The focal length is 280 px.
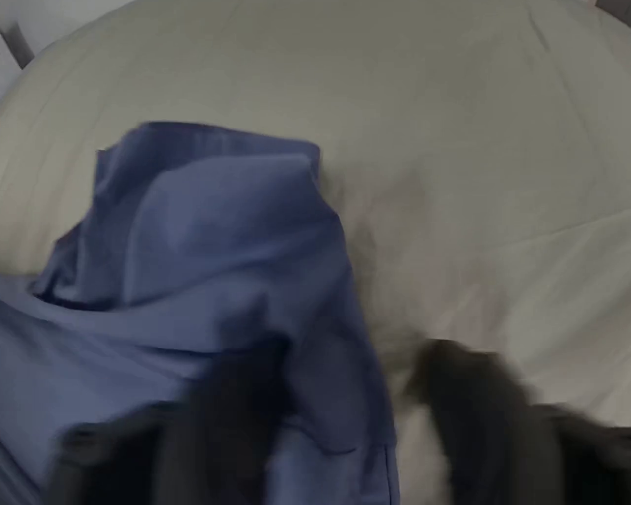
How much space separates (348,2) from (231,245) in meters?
0.28

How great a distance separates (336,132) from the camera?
5.63 inches

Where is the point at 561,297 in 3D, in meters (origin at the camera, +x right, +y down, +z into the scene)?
(0.114, 0.025, 0.096)

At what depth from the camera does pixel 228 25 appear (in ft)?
0.72

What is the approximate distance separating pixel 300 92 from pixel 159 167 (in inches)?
3.85

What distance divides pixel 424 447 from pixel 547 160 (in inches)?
6.54

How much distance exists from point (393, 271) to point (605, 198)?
148 millimetres

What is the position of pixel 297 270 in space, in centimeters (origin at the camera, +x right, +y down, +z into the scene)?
(-0.8, 0.8, 11.7)

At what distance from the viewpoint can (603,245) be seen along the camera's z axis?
0.10m

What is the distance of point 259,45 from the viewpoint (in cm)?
19.1

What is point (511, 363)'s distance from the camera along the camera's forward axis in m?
0.09

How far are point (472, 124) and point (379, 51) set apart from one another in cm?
9.5

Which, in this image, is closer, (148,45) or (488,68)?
(488,68)

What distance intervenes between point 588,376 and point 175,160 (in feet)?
0.79

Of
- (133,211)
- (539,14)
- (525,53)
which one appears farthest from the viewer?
(539,14)

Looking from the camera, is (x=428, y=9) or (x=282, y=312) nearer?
(x=282, y=312)

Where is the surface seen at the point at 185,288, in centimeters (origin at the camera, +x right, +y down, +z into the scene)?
(-6.1, 1.8, 12.3)

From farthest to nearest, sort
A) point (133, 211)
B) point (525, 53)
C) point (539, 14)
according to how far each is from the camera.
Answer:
1. point (539, 14)
2. point (525, 53)
3. point (133, 211)

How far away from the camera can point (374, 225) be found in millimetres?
122

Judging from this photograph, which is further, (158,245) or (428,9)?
(428,9)

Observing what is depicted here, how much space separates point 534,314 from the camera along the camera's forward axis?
0.318ft

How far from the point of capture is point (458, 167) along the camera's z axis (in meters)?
0.13

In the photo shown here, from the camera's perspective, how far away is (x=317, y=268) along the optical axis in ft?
0.38
